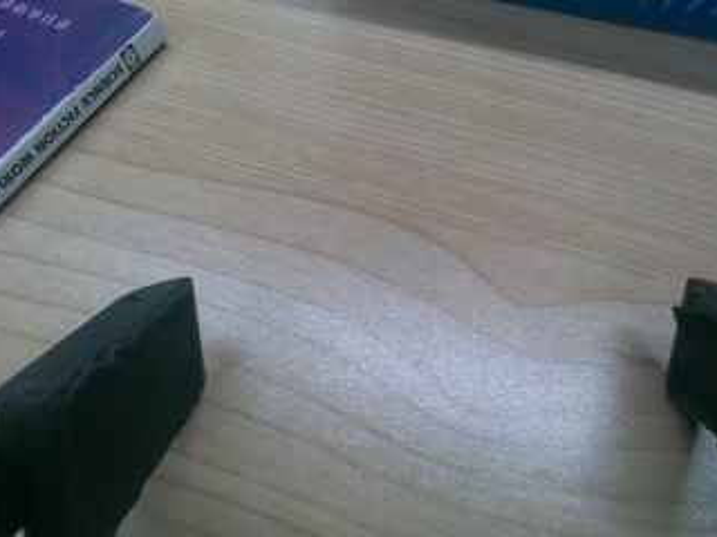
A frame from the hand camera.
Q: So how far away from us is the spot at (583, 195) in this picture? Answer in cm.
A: 11.3cm
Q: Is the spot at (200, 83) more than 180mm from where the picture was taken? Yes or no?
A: no
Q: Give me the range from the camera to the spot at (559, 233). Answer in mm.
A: 108mm
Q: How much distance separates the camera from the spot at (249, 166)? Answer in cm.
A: 12.3cm
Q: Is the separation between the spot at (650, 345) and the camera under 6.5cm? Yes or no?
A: no
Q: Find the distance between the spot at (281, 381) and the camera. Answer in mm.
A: 98mm
